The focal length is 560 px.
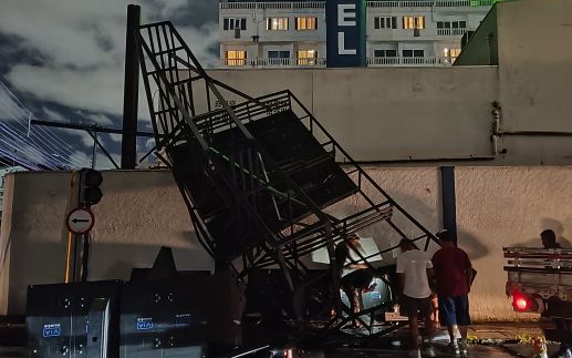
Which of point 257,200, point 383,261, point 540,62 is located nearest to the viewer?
point 257,200

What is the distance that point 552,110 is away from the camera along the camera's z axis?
13.6 m

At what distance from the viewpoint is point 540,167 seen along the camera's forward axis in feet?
36.4

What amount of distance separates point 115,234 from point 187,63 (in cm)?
434

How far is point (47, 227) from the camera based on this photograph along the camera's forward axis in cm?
1212

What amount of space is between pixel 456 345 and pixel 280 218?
3.29m

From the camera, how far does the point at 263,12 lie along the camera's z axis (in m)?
61.9

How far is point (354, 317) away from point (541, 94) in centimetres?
884

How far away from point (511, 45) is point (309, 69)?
5.19m

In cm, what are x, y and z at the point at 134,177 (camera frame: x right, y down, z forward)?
(-315, -3, 1199)

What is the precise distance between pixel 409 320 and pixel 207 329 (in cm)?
319

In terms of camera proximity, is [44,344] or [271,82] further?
[271,82]

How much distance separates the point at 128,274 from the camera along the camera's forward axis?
38.9 feet

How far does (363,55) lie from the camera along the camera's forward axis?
56.8 feet

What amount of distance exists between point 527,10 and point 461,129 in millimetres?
3474

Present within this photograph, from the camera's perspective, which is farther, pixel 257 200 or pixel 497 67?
pixel 497 67

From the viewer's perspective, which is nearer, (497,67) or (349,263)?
(349,263)

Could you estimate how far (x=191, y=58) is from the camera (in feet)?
31.7

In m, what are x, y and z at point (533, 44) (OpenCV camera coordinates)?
(6.27, -3.39, 13.72)

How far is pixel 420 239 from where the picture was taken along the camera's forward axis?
1115cm

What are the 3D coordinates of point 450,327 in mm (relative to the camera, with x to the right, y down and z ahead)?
(2526, 2270, 8555)

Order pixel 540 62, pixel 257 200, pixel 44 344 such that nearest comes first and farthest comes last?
pixel 44 344 < pixel 257 200 < pixel 540 62

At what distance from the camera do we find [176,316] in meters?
6.91
